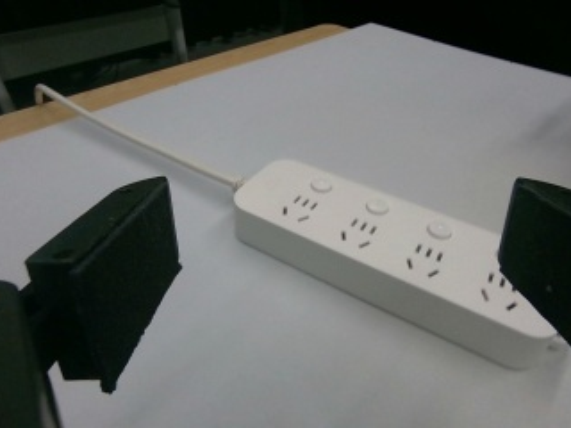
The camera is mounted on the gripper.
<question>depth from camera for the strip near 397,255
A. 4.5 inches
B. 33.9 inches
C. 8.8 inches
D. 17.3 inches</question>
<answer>C. 8.8 inches</answer>
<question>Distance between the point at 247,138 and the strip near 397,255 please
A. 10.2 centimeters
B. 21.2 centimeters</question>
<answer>B. 21.2 centimeters</answer>
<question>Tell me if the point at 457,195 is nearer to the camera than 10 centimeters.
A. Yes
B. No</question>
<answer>B. No</answer>
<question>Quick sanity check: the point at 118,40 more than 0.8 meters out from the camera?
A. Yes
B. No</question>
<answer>A. Yes</answer>
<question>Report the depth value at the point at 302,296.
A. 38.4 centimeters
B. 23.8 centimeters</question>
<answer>B. 23.8 centimeters</answer>
